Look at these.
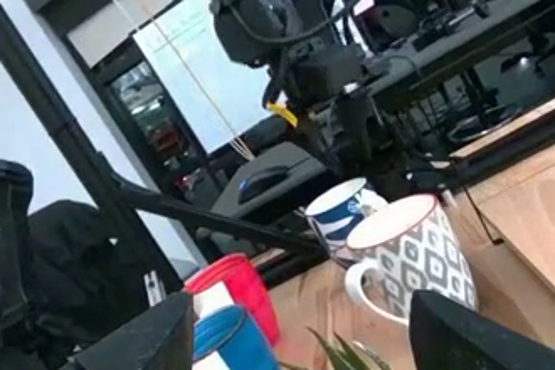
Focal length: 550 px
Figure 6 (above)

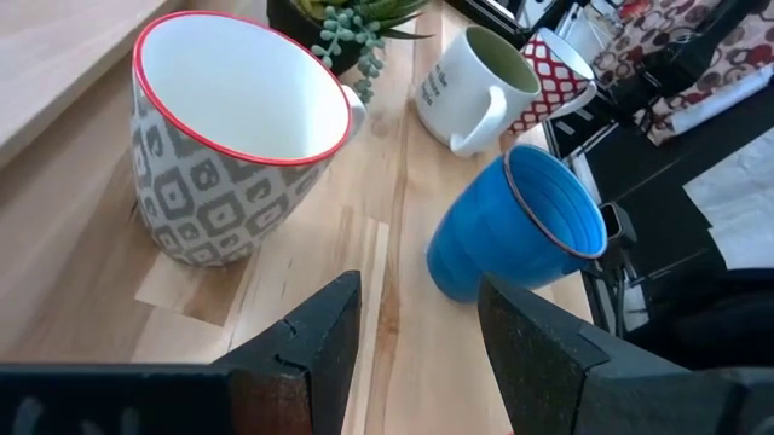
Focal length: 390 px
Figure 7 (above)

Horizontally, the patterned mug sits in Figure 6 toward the right.
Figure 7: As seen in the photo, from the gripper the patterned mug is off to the left.
